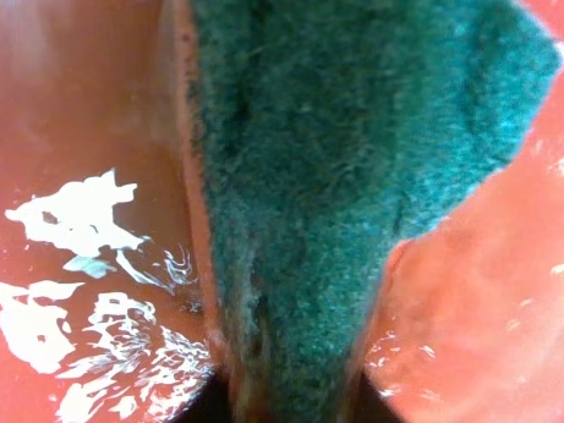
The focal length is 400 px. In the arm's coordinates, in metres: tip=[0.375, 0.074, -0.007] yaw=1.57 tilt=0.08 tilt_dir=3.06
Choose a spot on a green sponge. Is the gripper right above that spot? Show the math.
Green sponge: at (373, 86)
Where the gripper would land: (284, 344)
Offset right in the image ≈ 0.015 m
Offset up in the image ≈ 0.060 m
Image right, in the arm's axes = (cos(yaw), sin(yaw)) = (cos(1.57), sin(1.57)) = (0.001, 1.000)
Image up, in the arm's axes = (-sin(yaw), cos(yaw)) = (-1.000, 0.001)
Move = offset right × image right + offset up × image up = 0.015 × (0.001, 1.000) + 0.060 × (-1.000, 0.001) = (-0.060, 0.015) m
New position = tip + move = (0.375, 0.074) + (-0.060, 0.015) = (0.315, 0.089) m
Length of the move = √((-0.060)² + 0.015²) = 0.062 m
Lined up (within 0.02 m)? 0.062 ≥ 0.02, so no
